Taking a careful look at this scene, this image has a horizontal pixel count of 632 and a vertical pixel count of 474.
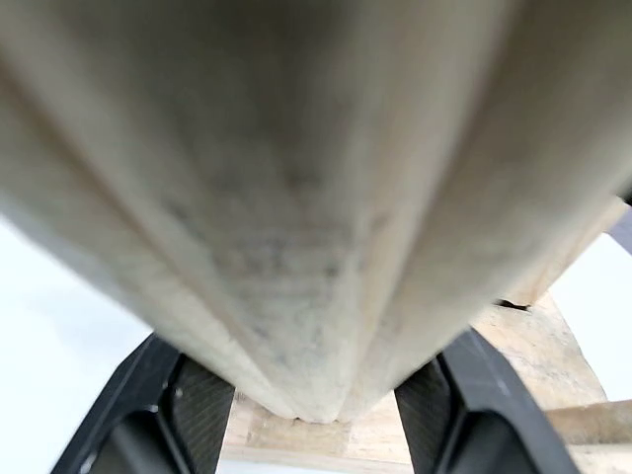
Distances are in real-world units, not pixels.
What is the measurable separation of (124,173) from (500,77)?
49mm

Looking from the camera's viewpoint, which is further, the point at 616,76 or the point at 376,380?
the point at 376,380

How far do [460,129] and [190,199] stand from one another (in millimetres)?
38

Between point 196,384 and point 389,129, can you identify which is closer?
point 389,129

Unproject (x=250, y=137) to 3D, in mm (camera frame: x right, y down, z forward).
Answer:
(-8, -15, 38)

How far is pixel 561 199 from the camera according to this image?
0.044 m

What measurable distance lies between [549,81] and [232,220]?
0.044 m

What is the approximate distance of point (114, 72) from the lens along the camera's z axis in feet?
0.117

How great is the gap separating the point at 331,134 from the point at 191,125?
0.69 inches

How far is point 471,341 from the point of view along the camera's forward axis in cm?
6.6

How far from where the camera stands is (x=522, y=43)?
0.035m

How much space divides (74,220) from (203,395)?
45 millimetres

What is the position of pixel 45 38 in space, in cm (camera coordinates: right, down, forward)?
(-3.2, -2.6, 3.5)

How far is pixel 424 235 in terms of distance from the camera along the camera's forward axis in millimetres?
48

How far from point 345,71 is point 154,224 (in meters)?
0.034

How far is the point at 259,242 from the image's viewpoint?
0.046 m

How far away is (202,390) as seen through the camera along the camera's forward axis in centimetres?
6.8

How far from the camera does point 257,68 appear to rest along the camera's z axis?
3.5 cm

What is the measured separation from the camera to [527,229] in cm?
4.7

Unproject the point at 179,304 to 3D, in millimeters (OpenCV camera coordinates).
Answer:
(-24, 9, 53)

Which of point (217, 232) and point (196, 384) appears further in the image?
point (196, 384)
